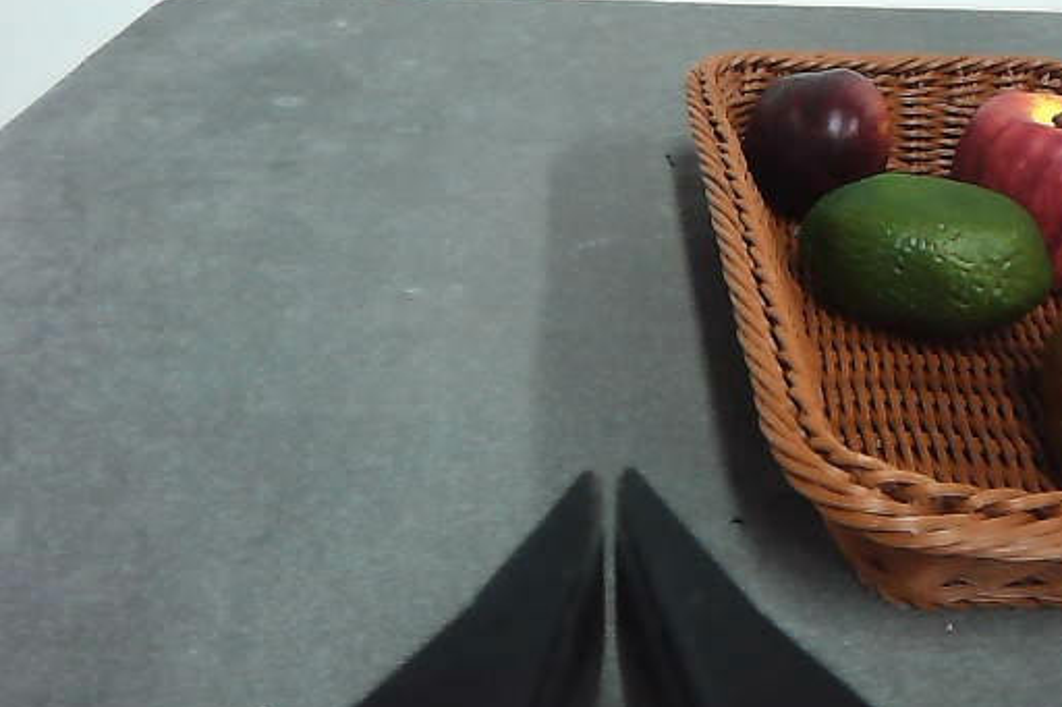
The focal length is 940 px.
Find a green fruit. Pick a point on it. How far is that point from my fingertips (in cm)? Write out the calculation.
Where the fingertips would meet: at (618, 498), depth ≈ 12.3 cm
Green fruit: at (911, 251), depth ≈ 31.1 cm
Forward = object depth - fingertip depth = 31.1 - 12.3 = 18.8 cm
Right of the fingertips ≈ 9.8 cm
Down from the fingertips ≈ -3.7 cm
Straight-line distance = √(forward² + right² + down²) = √(18.8² + 9.8² + (-3.7)²) = 21.5 cm
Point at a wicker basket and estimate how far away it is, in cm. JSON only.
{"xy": [907, 436], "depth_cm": 29.4}
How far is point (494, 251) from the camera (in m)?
0.394
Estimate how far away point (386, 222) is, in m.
0.410
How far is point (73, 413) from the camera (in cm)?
29.9
